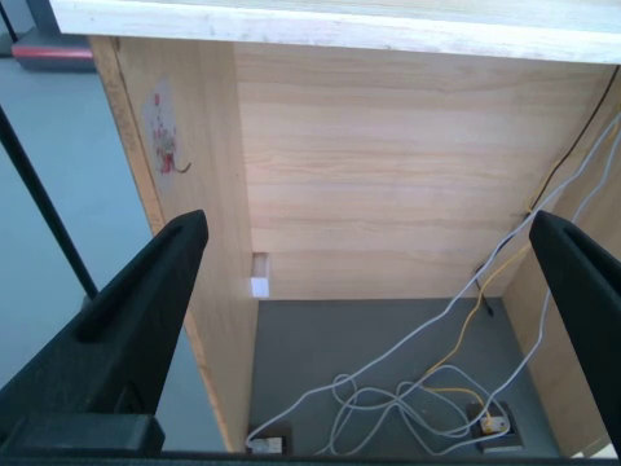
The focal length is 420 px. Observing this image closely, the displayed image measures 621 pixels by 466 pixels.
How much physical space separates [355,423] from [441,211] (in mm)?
538

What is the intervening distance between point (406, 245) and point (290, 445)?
1.784 feet

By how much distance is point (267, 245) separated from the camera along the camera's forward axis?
1.06m

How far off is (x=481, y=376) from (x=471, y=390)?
2.10 inches

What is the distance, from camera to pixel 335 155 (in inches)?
35.11

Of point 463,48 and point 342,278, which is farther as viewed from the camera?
point 342,278

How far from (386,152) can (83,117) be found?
5.096ft

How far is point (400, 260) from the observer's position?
112.5 centimetres

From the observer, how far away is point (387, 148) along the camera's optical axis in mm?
883

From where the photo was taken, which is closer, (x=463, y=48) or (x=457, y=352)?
(x=463, y=48)

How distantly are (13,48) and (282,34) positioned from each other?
7.528 ft

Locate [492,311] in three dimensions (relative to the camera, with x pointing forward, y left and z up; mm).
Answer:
(1211, -521, -225)

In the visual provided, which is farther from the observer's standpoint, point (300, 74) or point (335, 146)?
point (335, 146)

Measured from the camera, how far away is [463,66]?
0.77m

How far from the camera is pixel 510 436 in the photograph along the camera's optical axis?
100.8 cm

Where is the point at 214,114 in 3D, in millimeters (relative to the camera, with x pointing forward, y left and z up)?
(558, 118, 146)

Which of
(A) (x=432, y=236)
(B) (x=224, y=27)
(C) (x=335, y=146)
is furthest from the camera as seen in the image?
(A) (x=432, y=236)

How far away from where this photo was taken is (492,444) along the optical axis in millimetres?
996

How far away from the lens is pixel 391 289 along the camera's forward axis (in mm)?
1205

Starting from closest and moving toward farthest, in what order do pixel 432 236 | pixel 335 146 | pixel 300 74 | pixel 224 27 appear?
pixel 224 27
pixel 300 74
pixel 335 146
pixel 432 236

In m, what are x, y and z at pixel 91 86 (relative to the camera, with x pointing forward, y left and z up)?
(2.058, 0.977, 0.657)

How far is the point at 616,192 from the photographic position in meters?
0.82

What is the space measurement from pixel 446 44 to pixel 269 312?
3.332ft
